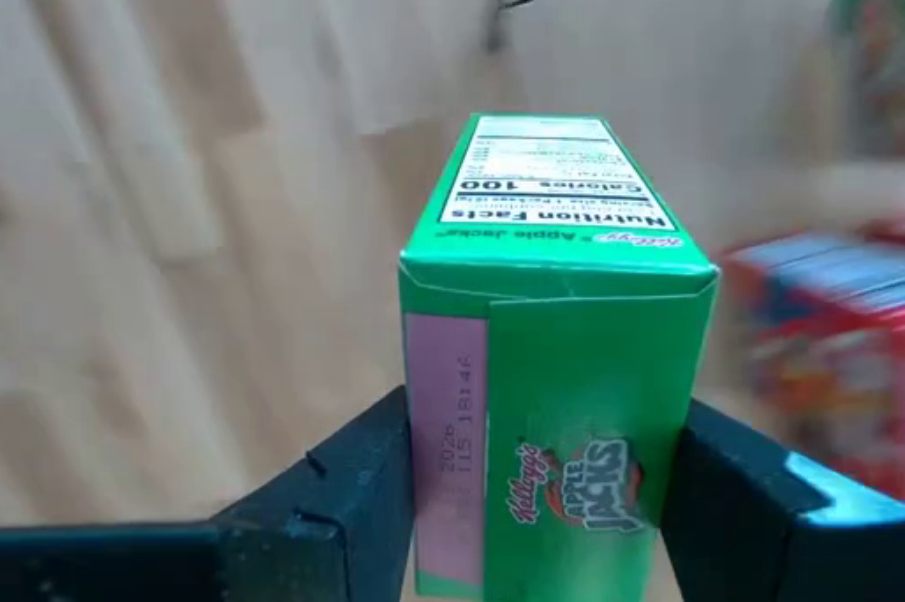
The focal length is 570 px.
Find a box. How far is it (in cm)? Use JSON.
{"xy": [559, 275], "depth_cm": 7.2}
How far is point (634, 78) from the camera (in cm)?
24.6
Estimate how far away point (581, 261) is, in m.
0.07
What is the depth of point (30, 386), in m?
0.32
